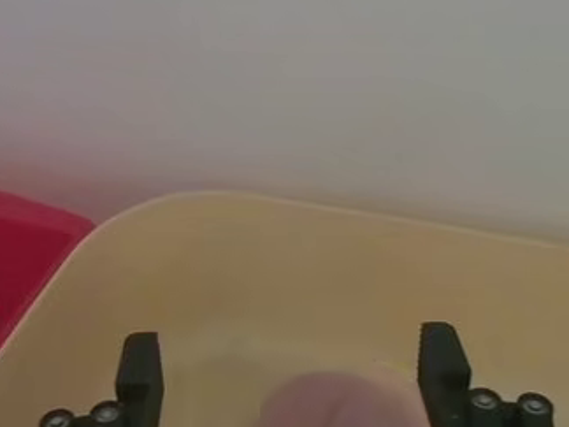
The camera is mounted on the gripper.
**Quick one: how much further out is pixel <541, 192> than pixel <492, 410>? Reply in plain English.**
Seen from the camera, pixel <541, 192> lies further off than pixel <492, 410> by about 9.9 cm.

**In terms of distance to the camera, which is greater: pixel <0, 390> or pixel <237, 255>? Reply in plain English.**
Between pixel <0, 390> and pixel <237, 255>, the one lying at greater depth is pixel <237, 255>.

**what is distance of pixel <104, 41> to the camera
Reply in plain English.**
Seen from the camera, pixel <104, 41> lies at a depth of 26.4 cm.

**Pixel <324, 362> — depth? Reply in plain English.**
Pixel <324, 362> is at a depth of 28.0 cm.

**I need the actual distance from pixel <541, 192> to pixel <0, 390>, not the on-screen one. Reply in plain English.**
The segment joining pixel <541, 192> and pixel <0, 390> has a length of 18.9 cm.

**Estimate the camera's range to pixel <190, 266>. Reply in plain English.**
Pixel <190, 266> sits 26.5 cm from the camera.

